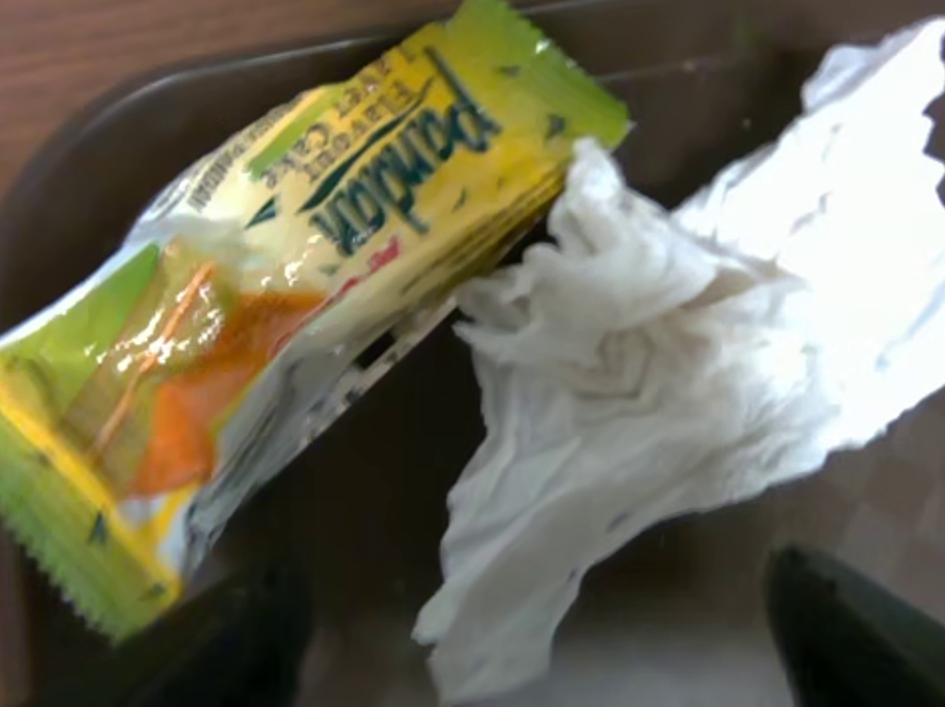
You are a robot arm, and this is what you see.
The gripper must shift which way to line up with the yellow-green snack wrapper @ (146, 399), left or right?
Left.
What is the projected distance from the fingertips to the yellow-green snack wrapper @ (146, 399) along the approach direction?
23mm.
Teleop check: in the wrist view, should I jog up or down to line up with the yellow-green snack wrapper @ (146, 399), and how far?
Up: 17mm.
